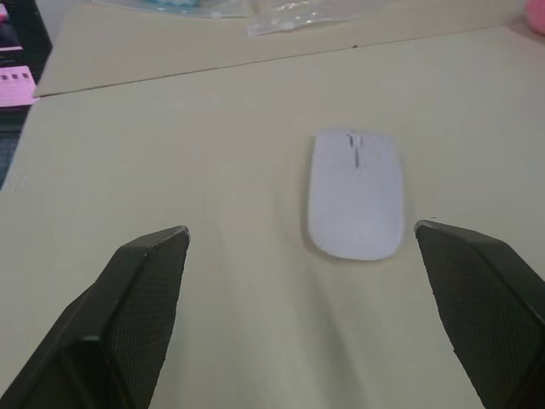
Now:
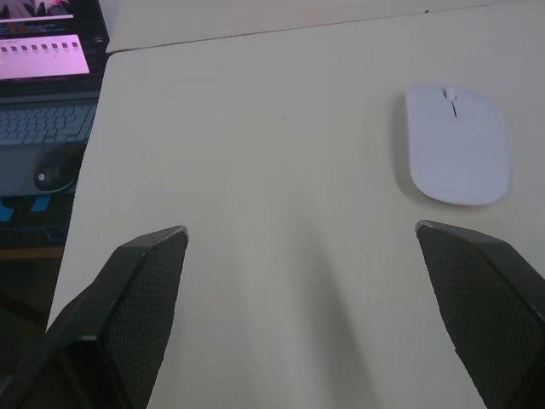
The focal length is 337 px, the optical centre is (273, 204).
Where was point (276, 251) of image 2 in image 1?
hidden
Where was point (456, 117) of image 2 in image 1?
[357, 165]
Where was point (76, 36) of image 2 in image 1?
[26, 67]
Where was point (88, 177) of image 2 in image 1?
out of view
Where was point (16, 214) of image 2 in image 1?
out of view
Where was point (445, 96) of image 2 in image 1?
[351, 143]
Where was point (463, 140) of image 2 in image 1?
[361, 190]
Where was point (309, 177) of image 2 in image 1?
[208, 234]
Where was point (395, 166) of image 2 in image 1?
[293, 219]
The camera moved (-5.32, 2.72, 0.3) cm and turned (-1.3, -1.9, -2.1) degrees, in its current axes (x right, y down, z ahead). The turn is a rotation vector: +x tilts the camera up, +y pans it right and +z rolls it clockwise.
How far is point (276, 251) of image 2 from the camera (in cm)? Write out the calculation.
In image 1: hidden, so can't triangulate
Estimated depth ≈ 16.7 cm
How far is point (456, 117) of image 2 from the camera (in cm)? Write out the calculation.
In image 1: (357, 165)
Lens distortion: small
With the camera's turn undone = (357, 165) rotated by (1.3, 1.9, 2.1) degrees = (371, 160)
Shift in x = 371 − 456 = -85 px
Pixels from centre = 371 − 273 = 98 px
Depth = (focal length × move right − pixels from centre × move ahead) / shift = (337 × (-5.32) − 98 × 0.3) / (-85) = (-1792.84 − 29.4) / (-85) = -1822.24 / (-85) = 21.4 cm
